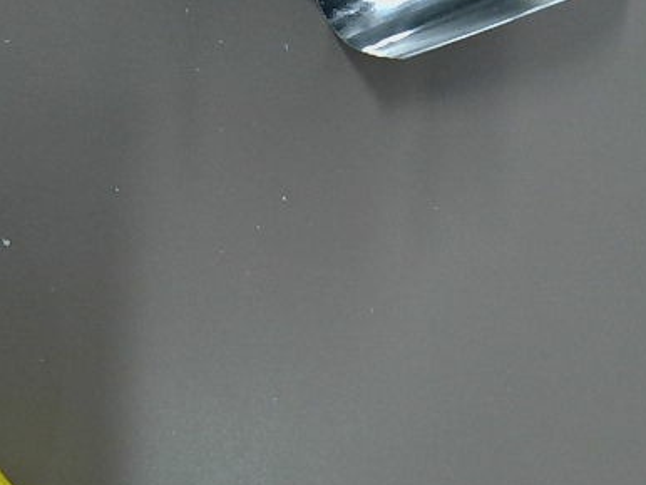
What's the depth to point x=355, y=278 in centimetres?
about 33.5 centimeters
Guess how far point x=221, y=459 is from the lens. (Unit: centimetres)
about 33.3 centimeters
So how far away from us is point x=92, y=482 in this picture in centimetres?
about 32.8 centimeters
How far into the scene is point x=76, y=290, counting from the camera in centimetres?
about 32.3 centimeters
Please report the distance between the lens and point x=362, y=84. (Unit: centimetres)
about 33.0 centimeters
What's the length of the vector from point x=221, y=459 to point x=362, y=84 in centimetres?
about 17.2 centimeters
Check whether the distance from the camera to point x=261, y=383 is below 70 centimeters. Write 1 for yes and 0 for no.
1
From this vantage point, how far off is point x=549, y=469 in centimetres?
about 34.9 centimeters
